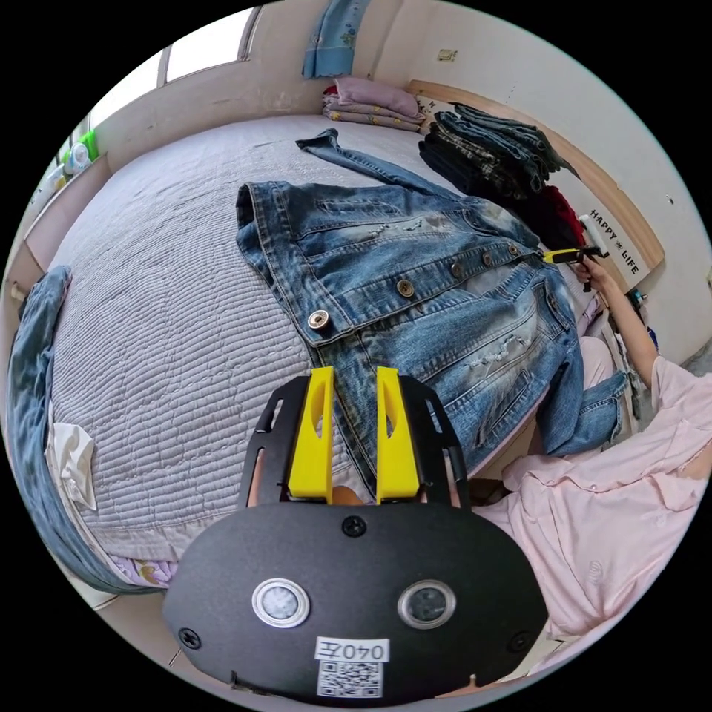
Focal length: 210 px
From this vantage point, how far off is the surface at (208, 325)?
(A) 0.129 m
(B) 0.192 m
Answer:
(B) 0.192 m
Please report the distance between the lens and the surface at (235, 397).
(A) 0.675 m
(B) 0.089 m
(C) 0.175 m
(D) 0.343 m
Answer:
(C) 0.175 m
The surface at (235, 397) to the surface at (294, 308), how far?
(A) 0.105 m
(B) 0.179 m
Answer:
(A) 0.105 m
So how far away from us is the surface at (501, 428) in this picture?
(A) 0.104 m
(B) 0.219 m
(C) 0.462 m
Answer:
(B) 0.219 m
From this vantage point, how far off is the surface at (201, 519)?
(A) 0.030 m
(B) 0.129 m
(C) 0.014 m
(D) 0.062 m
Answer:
(B) 0.129 m
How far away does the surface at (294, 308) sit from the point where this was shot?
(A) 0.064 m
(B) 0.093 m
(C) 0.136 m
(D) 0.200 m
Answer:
(D) 0.200 m
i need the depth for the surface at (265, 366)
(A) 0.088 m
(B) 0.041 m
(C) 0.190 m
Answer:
(C) 0.190 m
